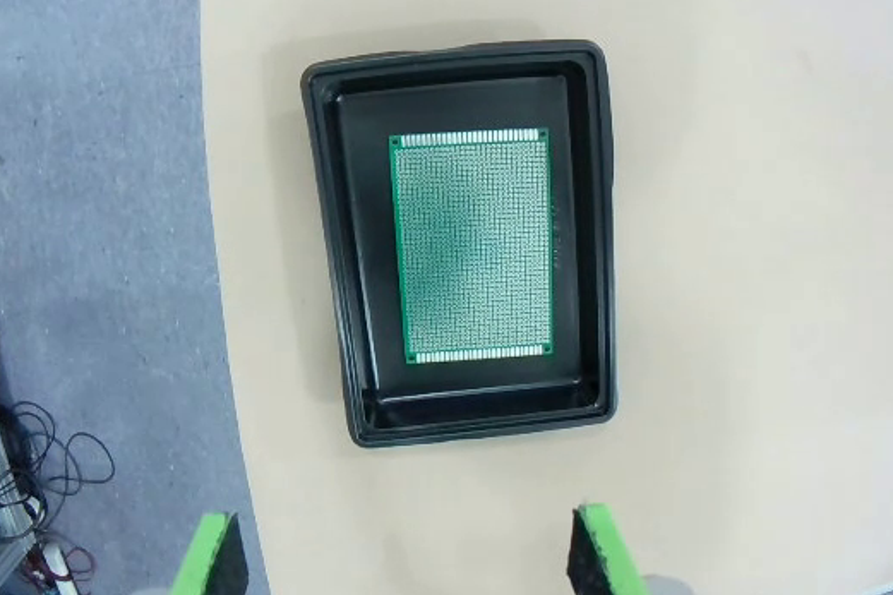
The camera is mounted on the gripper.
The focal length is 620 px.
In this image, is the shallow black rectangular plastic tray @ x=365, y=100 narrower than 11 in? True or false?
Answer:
True.
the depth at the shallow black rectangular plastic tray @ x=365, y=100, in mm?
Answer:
It's roughly 289 mm from the lens.
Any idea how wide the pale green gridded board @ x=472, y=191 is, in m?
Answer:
My estimate is 0.079 m.
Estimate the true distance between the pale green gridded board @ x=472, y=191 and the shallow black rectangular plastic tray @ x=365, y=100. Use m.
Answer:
My estimate is 0.070 m.
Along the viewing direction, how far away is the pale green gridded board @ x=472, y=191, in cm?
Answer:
Roughly 30.2 cm from the viewpoint.
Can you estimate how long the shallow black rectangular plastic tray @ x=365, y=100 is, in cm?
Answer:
Roughly 18.9 cm at its longest.
